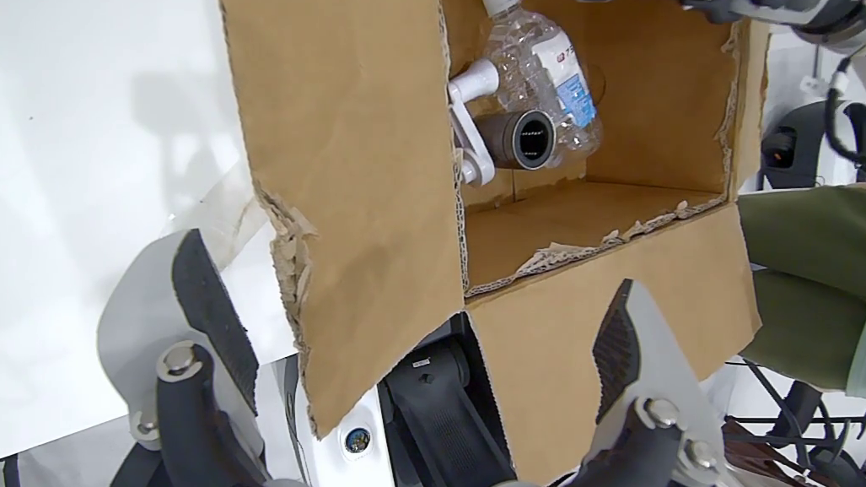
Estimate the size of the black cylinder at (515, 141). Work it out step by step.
True size ≈ 5.6 cm
Edge pixels: (486, 145), (554, 137)
Size in the image = sqrt((554 - 486)^2 + (145 - 137)^2) = 68 px
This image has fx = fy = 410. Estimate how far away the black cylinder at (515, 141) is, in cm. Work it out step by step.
Distance = focal length * true size / size in the image = 410 * 5.6 / 68 = 33.8 cm
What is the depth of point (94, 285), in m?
0.283
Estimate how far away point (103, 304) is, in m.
0.288
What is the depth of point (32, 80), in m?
0.243
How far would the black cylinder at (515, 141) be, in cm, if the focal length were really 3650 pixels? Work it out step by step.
Distance = focal length * true size / size in the image = 3650 * 5.6 / 68 = 300.6 cm
